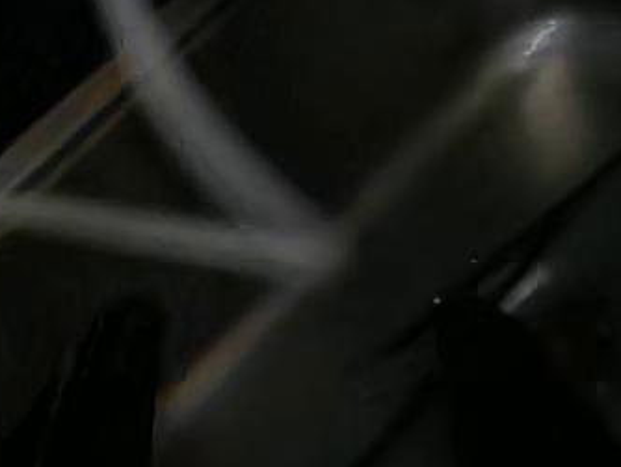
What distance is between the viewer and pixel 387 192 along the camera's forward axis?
1.468 feet

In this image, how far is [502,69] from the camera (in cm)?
46.2

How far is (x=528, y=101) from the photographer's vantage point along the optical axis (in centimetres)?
45.3

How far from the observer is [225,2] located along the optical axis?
1.157 feet

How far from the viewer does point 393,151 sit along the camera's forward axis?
48.4 cm
